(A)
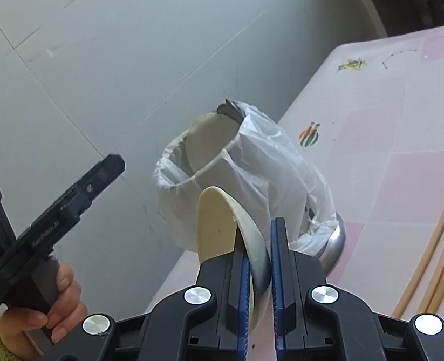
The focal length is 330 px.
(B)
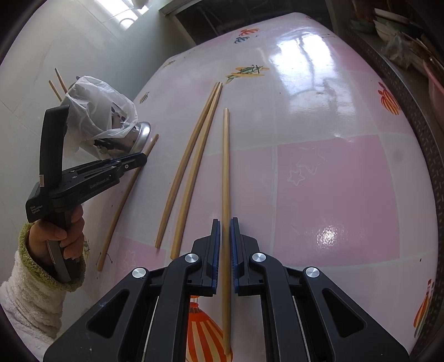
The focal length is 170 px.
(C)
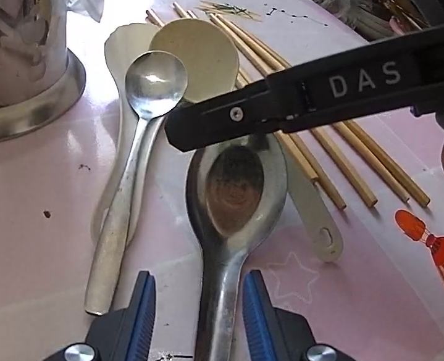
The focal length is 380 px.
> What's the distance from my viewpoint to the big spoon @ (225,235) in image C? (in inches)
5.4
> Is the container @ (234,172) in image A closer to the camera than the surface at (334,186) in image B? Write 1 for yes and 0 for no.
0
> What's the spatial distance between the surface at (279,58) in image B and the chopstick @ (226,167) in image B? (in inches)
7.9
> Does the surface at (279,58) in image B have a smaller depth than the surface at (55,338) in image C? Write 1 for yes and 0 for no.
0
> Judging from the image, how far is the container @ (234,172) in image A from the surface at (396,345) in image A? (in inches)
7.2
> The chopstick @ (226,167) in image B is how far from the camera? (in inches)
6.0
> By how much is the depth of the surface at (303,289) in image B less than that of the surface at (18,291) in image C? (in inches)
2.6
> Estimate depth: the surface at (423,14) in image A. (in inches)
51.3
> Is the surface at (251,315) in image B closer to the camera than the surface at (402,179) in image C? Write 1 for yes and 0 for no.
1
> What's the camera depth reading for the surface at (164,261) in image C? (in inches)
6.0
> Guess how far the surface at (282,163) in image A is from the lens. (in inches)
9.8
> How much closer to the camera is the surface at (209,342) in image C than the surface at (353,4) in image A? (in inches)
36.8
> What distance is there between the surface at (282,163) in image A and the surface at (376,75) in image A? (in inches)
13.8
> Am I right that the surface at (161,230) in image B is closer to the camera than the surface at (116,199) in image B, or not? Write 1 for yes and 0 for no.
1
